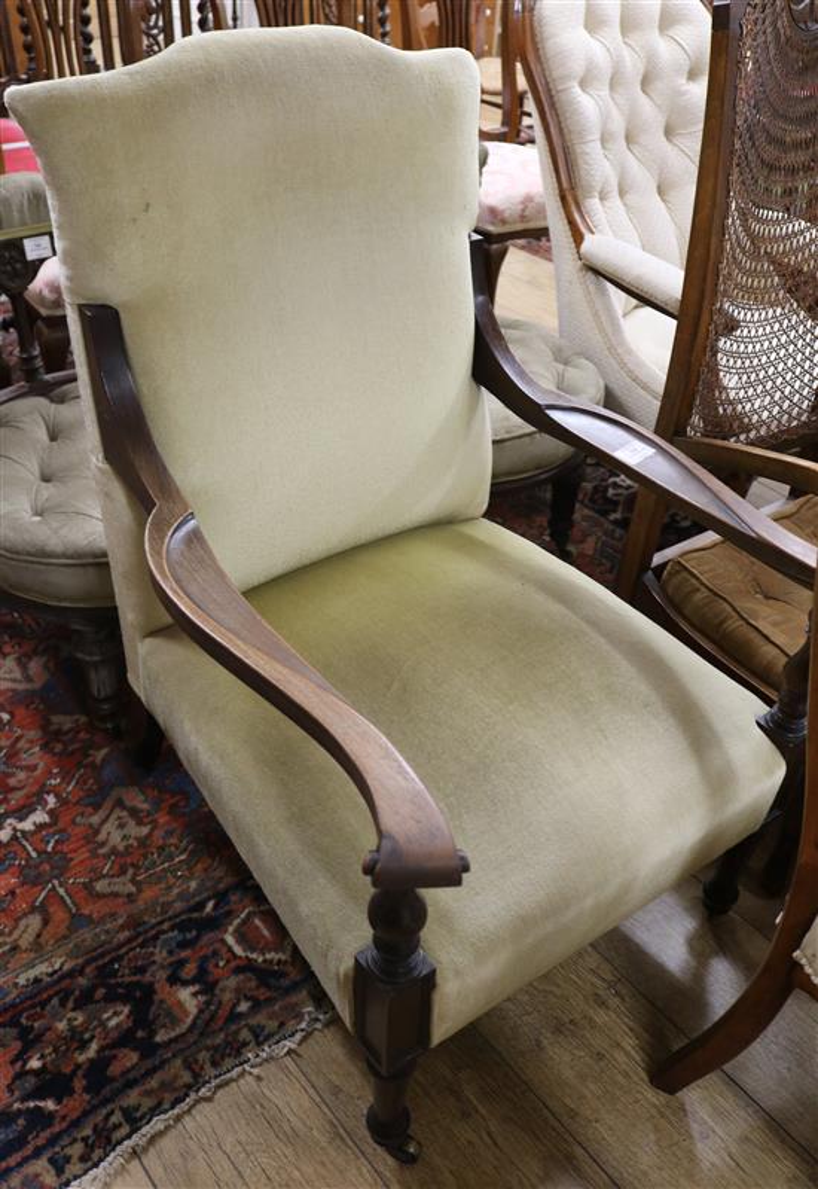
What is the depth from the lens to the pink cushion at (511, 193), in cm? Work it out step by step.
Opposite edges: (503, 142), (503, 234)
Physical size across the line of sight ≈ 19.4 cm
Size in pixels = 234 - 142 = 92 px
Focal length ≈ 1020 px
Distance from the camera = focal length * physical size / size in pixels = 1020 * 19.4 / 92 = 215.1 cm
